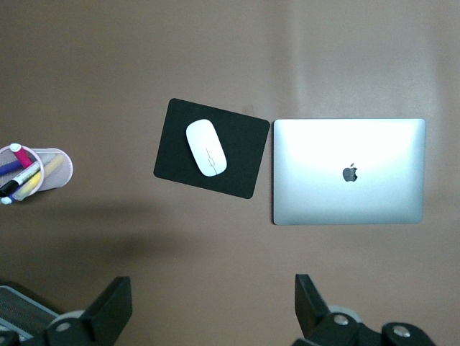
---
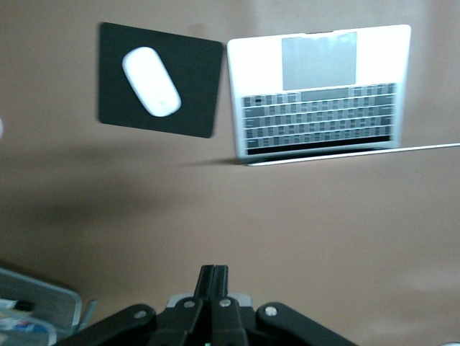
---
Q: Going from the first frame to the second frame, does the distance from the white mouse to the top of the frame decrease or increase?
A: Decrease
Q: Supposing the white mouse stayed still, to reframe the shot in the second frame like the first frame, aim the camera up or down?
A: Up
